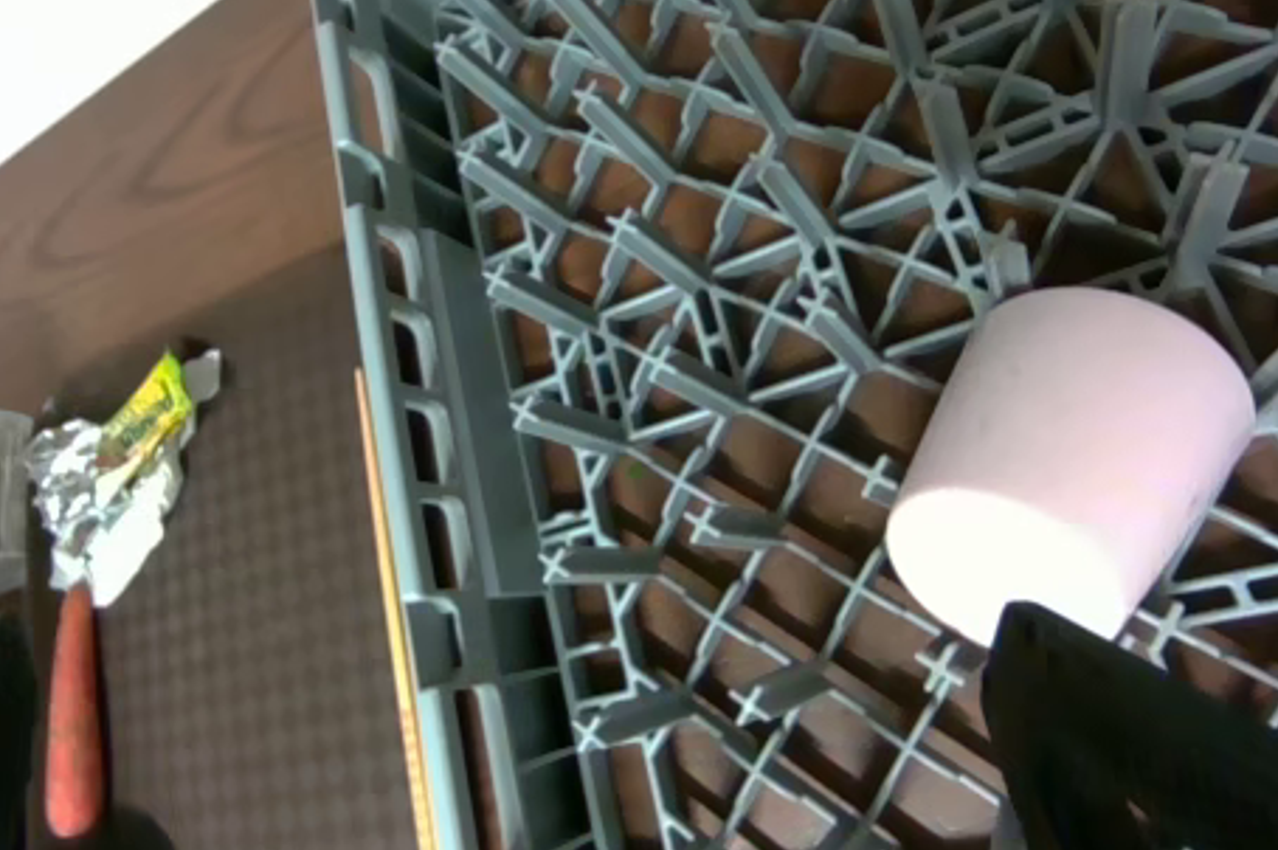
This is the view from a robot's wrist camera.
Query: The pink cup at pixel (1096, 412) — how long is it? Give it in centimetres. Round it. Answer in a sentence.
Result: I'd say 10 cm.
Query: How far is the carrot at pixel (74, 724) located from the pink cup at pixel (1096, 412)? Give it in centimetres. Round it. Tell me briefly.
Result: Around 52 cm.
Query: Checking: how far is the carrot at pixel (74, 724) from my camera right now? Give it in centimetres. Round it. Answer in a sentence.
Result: The camera is 51 cm from the carrot at pixel (74, 724).
